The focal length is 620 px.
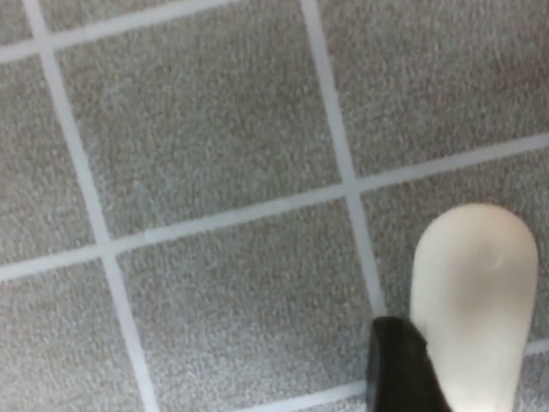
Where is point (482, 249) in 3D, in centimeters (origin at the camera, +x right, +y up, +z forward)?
(3.9, -0.8, 12.0)

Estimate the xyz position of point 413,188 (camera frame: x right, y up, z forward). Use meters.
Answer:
(0.028, 0.004, 0.126)

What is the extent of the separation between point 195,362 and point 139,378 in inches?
0.47

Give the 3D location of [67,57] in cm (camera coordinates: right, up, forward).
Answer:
(-4.0, 2.9, 12.1)

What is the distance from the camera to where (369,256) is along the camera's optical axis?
0.127 metres

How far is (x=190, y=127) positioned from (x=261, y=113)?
1.4 cm

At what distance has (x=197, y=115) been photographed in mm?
123

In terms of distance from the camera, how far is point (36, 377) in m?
0.129

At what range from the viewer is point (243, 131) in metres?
0.123

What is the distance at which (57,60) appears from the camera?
0.397 feet

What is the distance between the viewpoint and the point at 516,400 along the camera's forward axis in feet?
0.431

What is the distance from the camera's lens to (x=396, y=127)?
0.407 ft

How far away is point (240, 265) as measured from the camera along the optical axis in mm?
127

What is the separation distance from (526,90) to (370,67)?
0.100 ft

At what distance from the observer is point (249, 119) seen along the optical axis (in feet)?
0.404

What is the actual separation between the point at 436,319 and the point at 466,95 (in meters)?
0.044

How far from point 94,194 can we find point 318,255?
0.047 m
